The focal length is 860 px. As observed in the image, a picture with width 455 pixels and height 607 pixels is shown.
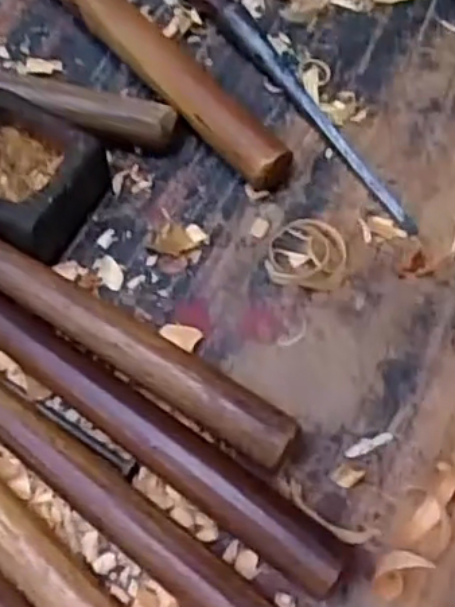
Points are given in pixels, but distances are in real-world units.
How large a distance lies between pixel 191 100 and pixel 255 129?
0.028 metres

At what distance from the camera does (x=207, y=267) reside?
1.011 ft

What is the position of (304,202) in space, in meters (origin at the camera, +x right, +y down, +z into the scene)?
(0.029, -0.038, 0.317)

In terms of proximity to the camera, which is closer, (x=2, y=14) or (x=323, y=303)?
(x=323, y=303)

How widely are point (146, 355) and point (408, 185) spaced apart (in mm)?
122

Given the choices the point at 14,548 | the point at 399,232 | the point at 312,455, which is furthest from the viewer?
the point at 399,232

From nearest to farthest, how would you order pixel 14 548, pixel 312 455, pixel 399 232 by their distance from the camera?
pixel 14 548 < pixel 312 455 < pixel 399 232

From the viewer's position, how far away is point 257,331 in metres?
0.297

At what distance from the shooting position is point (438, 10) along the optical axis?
355 millimetres

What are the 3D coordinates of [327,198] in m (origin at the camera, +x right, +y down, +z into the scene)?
(0.037, -0.039, 0.318)

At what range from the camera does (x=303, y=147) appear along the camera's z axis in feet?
1.081

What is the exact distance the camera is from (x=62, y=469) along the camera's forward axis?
0.262 metres

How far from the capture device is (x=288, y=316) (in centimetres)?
29.9

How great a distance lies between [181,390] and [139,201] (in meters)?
0.083

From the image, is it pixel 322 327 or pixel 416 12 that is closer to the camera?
pixel 322 327

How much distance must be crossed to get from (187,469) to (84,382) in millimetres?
44

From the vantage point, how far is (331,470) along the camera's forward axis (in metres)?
0.275

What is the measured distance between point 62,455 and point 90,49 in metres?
0.173

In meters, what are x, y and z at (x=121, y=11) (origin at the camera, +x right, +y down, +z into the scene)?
(-0.041, -0.115, 0.336)

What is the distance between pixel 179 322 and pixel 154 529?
0.075 meters

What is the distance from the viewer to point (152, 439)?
26.5 centimetres

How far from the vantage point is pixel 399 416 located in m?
0.283

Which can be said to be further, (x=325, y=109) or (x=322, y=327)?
(x=325, y=109)
